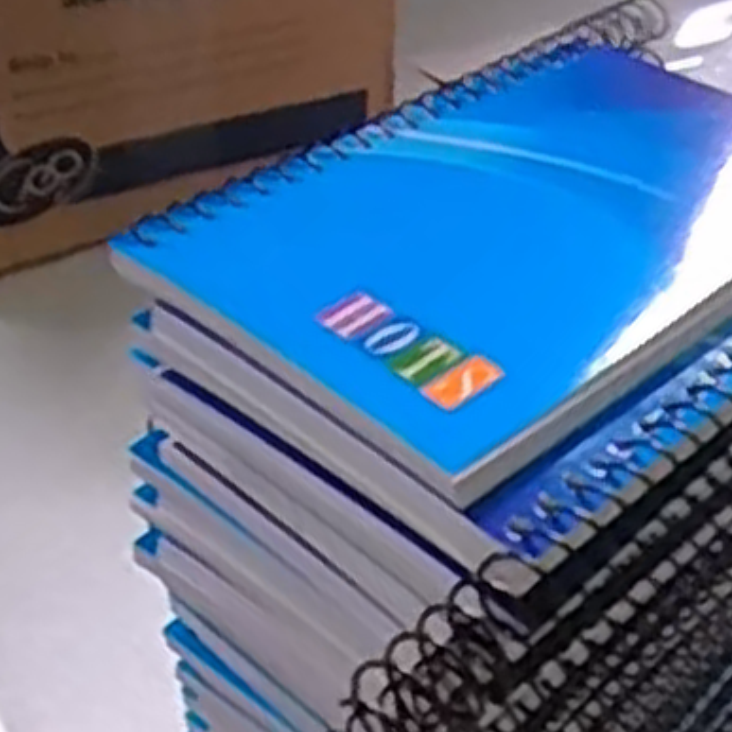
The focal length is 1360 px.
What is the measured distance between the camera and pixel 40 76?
2.083ft

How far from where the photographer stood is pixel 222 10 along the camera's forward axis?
66.0 cm

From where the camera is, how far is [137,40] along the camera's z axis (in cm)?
64.8

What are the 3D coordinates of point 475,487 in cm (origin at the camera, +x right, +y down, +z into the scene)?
(1.6, 1.7, 19.4)

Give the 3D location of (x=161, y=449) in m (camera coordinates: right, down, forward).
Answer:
(-0.037, 0.015, 0.253)

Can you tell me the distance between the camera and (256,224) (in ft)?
0.804

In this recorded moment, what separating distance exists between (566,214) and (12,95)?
42.5cm

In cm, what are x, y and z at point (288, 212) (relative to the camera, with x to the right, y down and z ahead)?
(-1.4, -2.8, 24.8)

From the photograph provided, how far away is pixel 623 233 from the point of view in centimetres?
27.4

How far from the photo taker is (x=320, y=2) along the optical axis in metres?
0.687

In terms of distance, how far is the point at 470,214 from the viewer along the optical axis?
0.266 metres

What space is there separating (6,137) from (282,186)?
0.429m

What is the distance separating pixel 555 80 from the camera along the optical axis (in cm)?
28.7

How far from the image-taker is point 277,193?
246 mm
